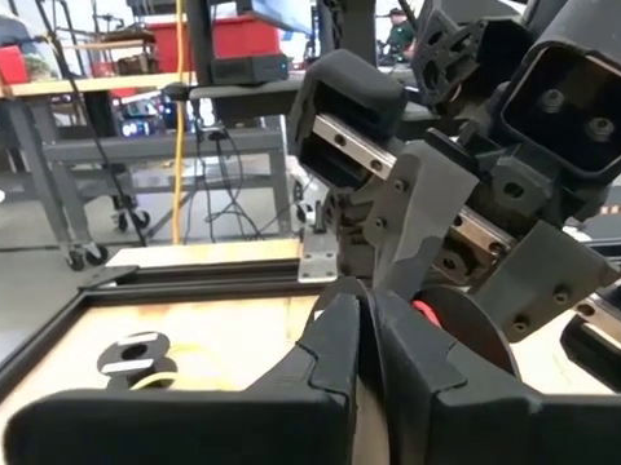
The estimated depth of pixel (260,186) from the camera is 2135 mm.
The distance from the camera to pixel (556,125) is 147 mm.
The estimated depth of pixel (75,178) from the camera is 2301 mm.
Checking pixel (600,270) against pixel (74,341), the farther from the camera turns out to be pixel (74,341).
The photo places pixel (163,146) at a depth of 2140 mm.
